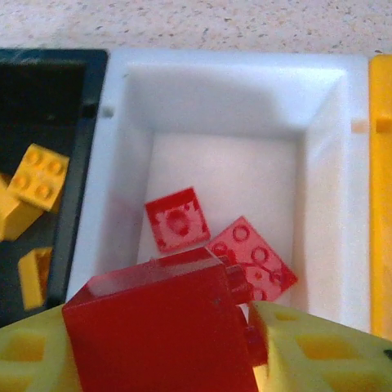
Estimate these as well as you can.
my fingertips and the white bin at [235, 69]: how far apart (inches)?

4.5 inches

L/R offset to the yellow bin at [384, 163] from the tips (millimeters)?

right: 86 millimeters

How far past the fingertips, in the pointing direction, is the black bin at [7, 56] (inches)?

4.4 inches

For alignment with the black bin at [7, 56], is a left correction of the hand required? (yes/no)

yes

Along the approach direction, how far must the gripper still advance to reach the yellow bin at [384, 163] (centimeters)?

5.5 centimeters

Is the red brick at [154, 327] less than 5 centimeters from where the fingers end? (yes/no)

yes

